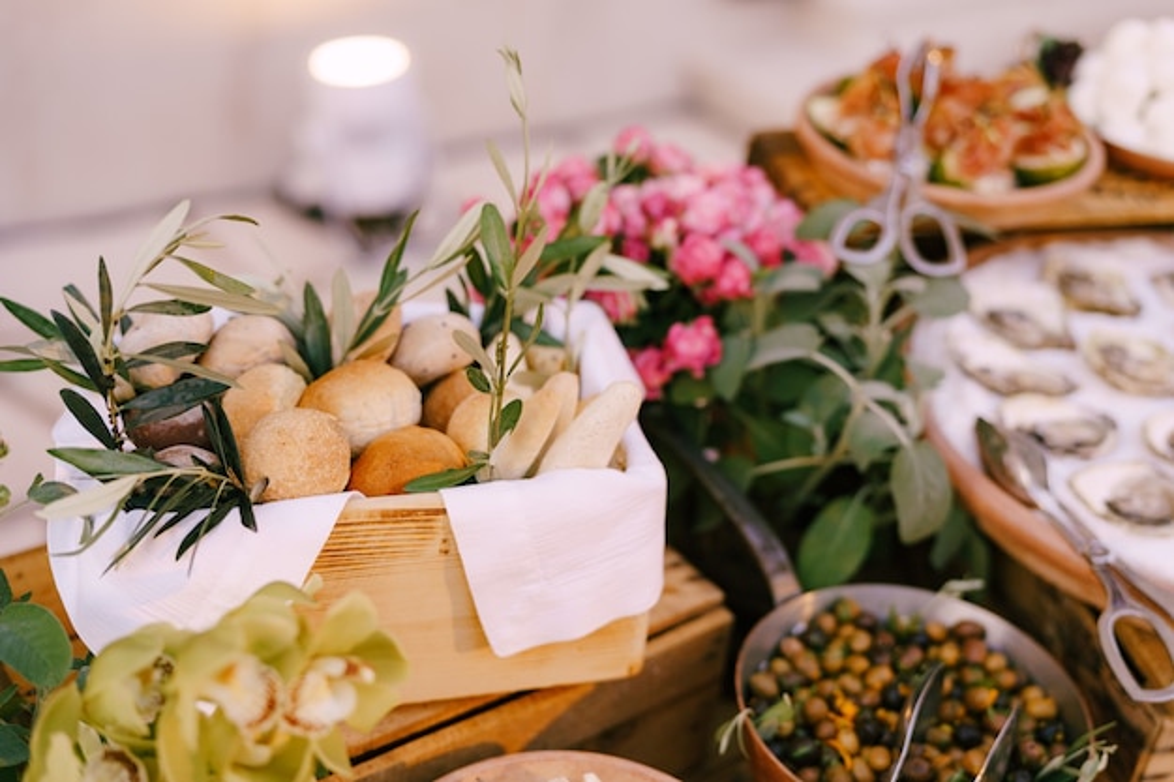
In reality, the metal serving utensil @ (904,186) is 0.08 metres wide.
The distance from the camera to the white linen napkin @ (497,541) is 0.88 metres.
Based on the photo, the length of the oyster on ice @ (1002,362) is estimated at 0.10 metres.
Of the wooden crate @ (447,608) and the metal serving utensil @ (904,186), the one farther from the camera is the metal serving utensil.
